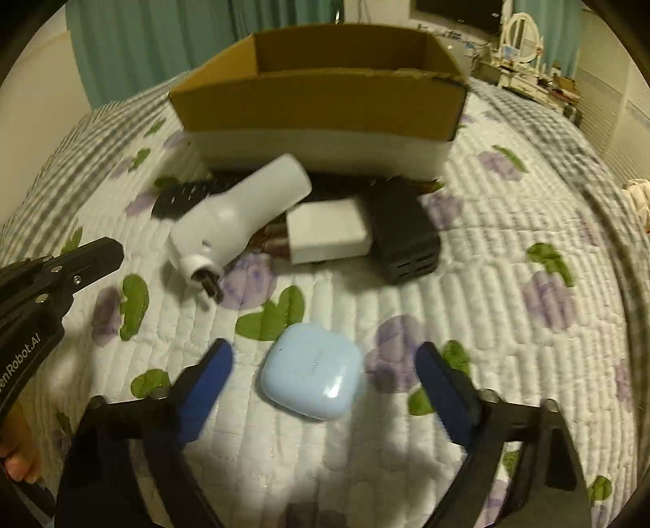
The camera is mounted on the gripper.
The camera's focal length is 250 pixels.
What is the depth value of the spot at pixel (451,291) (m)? 0.148 m.
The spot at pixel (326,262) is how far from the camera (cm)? 17.0 cm.
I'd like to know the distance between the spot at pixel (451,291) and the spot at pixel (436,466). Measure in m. 0.108 m.
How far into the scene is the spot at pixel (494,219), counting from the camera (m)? 0.160 m.
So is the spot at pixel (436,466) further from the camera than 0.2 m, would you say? Nope.
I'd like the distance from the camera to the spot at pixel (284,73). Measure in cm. 11.6 cm.
